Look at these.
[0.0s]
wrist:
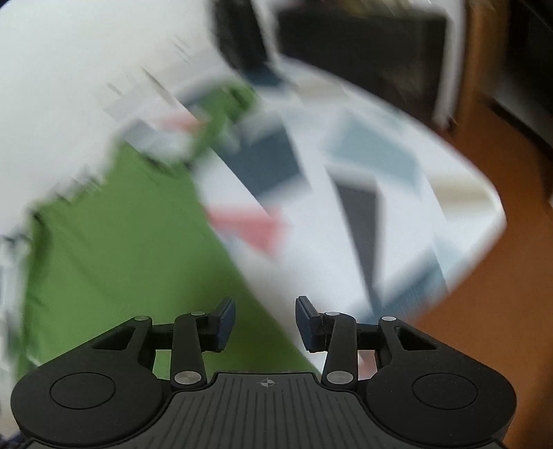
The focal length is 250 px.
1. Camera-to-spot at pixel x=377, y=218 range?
25.4 cm or so.
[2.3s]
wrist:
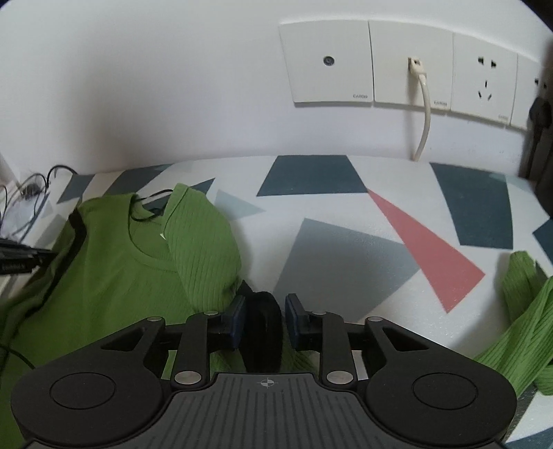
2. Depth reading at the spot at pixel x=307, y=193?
About 24.3 cm.
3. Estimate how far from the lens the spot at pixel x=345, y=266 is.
18.3 cm.
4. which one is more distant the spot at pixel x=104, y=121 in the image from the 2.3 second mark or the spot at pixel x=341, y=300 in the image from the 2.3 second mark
It's the spot at pixel x=104, y=121 in the image from the 2.3 second mark.
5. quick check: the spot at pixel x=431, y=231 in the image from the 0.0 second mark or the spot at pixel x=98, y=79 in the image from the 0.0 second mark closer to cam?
Pretty sure it's the spot at pixel x=431, y=231 in the image from the 0.0 second mark.
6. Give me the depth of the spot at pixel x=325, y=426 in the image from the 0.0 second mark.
4.2 cm from the camera.
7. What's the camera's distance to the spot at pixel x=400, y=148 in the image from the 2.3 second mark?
Depth: 25.5 cm.
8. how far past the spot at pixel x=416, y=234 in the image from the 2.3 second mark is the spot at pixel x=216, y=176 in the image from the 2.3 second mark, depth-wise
By about 11.1 cm.
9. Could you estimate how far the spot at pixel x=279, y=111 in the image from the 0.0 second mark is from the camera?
It's roughly 39.6 cm from the lens.
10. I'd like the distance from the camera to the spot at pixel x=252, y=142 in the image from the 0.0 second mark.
Approximately 36.6 cm.
